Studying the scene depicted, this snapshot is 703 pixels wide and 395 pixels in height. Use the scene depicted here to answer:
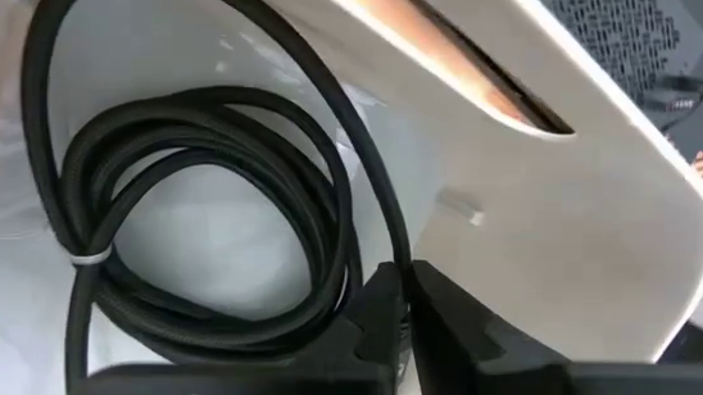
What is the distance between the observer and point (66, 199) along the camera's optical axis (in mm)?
122

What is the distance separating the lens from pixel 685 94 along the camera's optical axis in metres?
0.583

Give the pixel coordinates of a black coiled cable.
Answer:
(203,218)

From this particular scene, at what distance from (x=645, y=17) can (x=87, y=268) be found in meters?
0.665

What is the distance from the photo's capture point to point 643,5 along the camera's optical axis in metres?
0.524

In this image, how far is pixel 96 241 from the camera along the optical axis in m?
0.125

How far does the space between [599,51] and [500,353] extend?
0.582 meters

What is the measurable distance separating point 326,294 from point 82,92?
0.098 meters

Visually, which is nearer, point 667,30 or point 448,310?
point 448,310

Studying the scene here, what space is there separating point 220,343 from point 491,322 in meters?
0.099

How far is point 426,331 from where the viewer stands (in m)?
0.080

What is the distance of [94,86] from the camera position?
0.418 feet

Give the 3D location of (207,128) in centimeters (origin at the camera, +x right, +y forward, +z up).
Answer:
(-4.5, 13.1, 2.1)

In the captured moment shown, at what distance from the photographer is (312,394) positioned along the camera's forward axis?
3.5cm

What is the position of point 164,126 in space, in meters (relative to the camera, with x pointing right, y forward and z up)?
(-0.058, 0.130, 0.022)

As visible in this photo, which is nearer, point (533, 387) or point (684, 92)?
point (533, 387)

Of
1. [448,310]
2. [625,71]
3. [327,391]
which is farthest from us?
[625,71]

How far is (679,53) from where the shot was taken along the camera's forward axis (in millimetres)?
578
